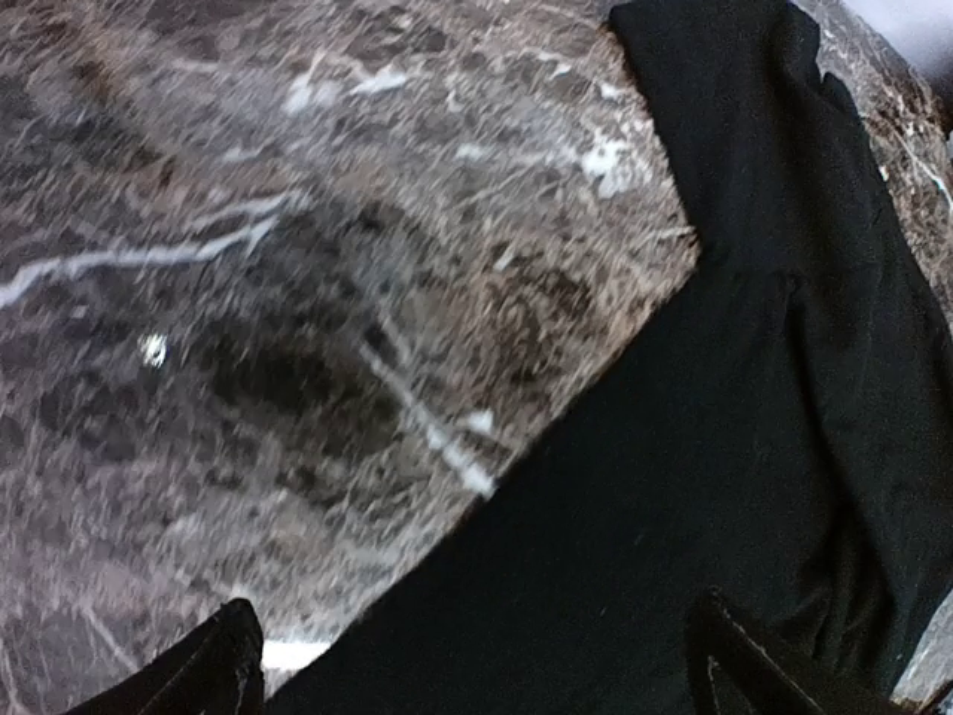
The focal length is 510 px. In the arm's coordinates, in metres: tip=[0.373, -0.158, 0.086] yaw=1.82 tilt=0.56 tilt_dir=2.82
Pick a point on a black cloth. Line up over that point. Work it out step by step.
Black cloth: pixel (760, 453)
Where the gripper would land: (403, 535)
Offset right in the image: about 0.163 m
Offset up in the image: about 0.014 m
Image right, in the arm's axes = (cos(yaw), sin(yaw)) = (cos(1.82), sin(1.82)) = (-0.247, 0.969)
Image up, in the arm's axes = (-sin(yaw), cos(yaw)) = (-0.969, -0.247)
Move = offset right * image right + offset up * image up = 0.163 * (-0.247, 0.969) + 0.014 * (-0.969, -0.247) = (-0.054, 0.154) m
Target = tip + move = (0.373, -0.158) + (-0.054, 0.154) = (0.319, -0.004) m
Distance to move = sqrt((-0.054)^2 + 0.154^2) = 0.163 m
Lined up before moving (within 0.02 m)? 0.163 >= 0.02, so no
